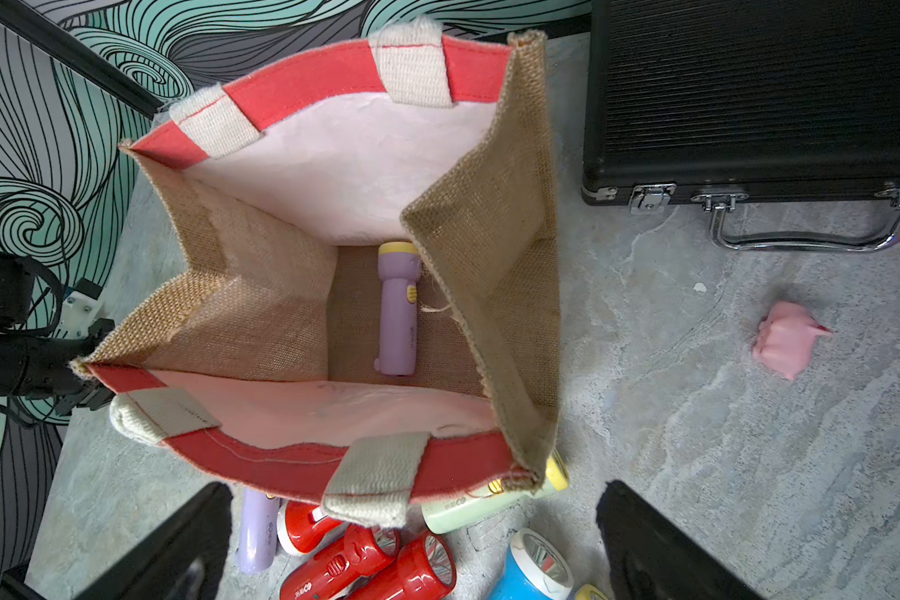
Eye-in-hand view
- Treating the picture as a map oriented with south at the top, which is further south: the lilac flashlight at (399, 255) or the red flashlight at (354, 556)?
= the lilac flashlight
- Sliding a ruler held flat across the picture from its top edge downward, which of the red flashlight at (354, 556) or the lilac flashlight at (399, 255) does the ruler reach first?
= the lilac flashlight
